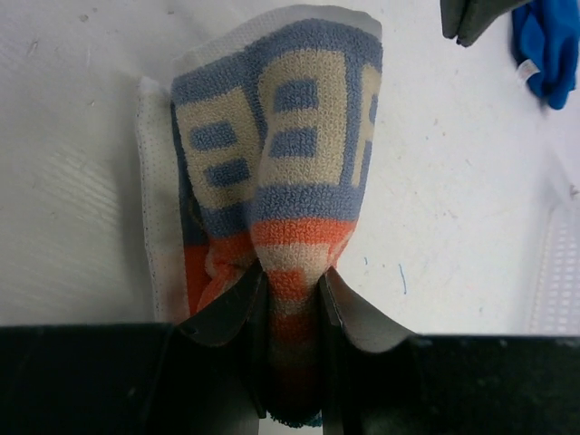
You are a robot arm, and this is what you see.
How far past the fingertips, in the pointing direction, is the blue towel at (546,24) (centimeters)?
In the pointing direction, the distance still to close between the jaws and the blue towel at (546,24) is 33.2 cm.
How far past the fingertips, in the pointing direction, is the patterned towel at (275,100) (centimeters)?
In the pointing direction, the distance still to close between the jaws and the patterned towel at (275,100) is 2.0 cm.
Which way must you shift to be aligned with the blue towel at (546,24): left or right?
To bring the tool in line with the blue towel at (546,24), nudge it right.
